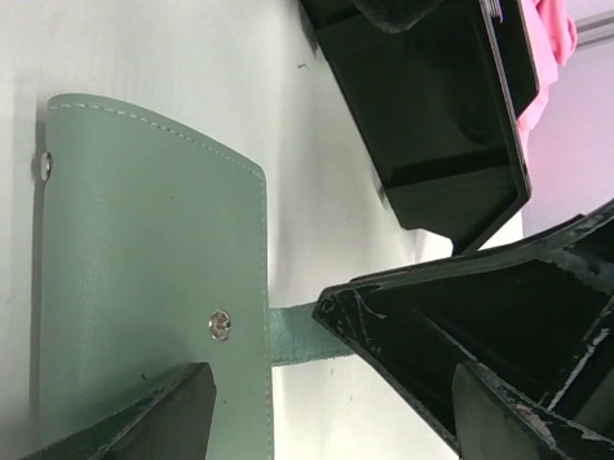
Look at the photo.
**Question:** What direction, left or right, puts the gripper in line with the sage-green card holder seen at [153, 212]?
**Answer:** left

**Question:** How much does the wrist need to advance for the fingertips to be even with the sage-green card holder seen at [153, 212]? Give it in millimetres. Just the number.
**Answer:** 28

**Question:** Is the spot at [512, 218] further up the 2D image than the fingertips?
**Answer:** yes

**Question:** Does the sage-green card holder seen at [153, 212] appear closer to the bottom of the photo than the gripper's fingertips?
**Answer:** no

